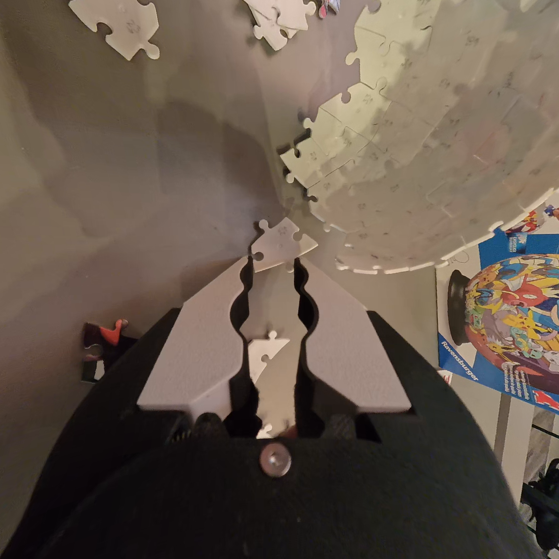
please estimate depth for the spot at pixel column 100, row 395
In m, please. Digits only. 0.063
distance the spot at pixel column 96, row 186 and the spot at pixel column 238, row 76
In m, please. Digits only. 0.094
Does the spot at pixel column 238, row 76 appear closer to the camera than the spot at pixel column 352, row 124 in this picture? Yes.
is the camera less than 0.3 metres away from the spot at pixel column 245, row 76 Yes.
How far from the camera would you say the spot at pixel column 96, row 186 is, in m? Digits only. 0.113
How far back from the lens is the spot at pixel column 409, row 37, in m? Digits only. 0.131
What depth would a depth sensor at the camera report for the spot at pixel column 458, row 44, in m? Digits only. 0.125
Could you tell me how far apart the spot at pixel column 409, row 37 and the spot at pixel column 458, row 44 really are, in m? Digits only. 0.023
